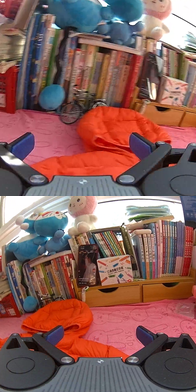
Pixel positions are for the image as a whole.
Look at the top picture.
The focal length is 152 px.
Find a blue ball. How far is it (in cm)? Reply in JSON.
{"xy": [51, 96], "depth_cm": 40.6}
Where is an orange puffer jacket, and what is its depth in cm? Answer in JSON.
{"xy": [114, 128], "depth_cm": 37.2}
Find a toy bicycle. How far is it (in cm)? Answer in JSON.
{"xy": [77, 108], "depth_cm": 43.1}
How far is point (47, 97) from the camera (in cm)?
40.3
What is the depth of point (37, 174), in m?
0.062
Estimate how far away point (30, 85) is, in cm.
41.6
